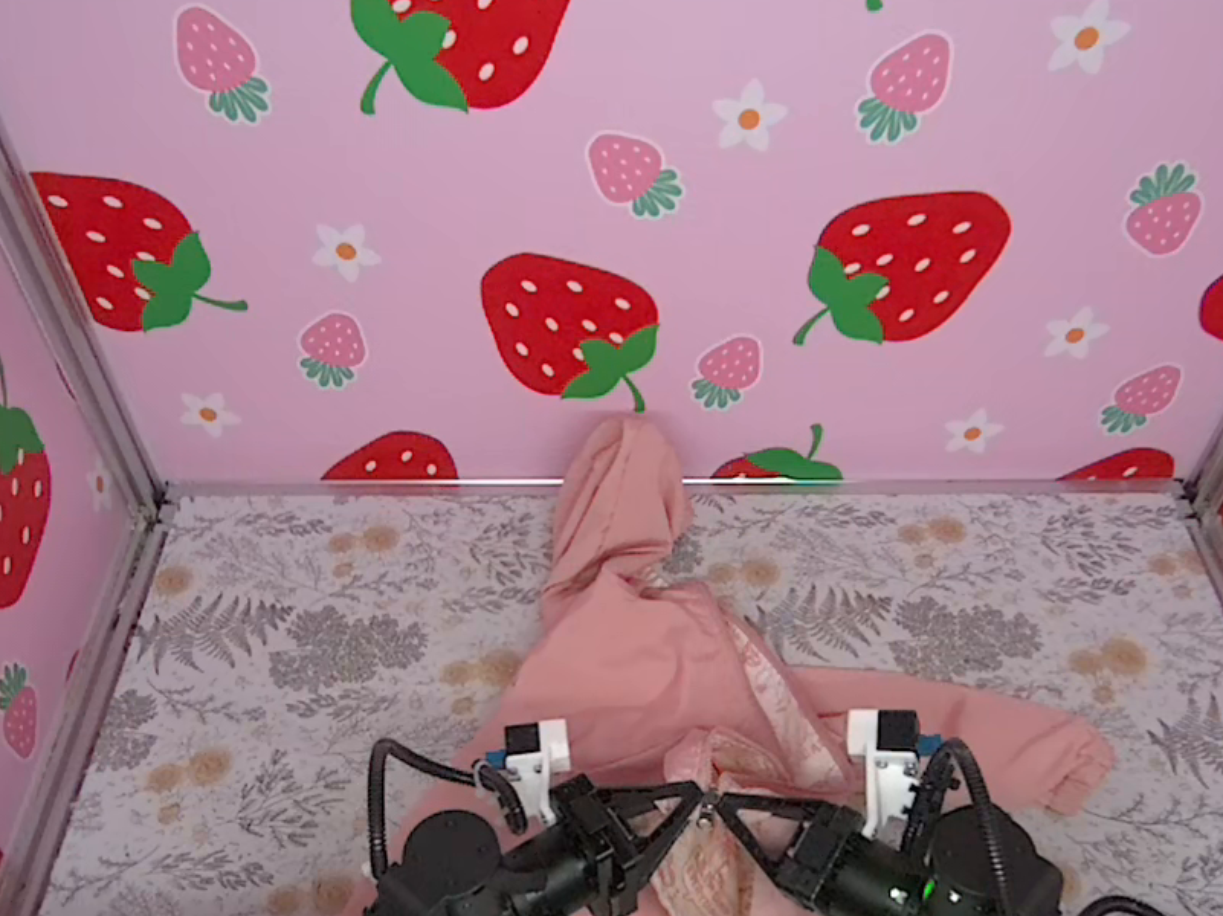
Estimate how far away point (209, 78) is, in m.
0.93
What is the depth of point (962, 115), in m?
0.94
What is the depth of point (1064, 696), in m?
1.07
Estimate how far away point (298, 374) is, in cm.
116.1
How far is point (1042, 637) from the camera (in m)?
1.11
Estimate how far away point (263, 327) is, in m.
1.12
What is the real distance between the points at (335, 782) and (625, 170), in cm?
60.9
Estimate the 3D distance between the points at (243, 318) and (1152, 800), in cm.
97.4
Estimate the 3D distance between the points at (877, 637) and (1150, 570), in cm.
31.8
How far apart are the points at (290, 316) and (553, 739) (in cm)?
56.6
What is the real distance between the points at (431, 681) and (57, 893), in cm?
36.7
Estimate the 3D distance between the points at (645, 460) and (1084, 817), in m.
0.52
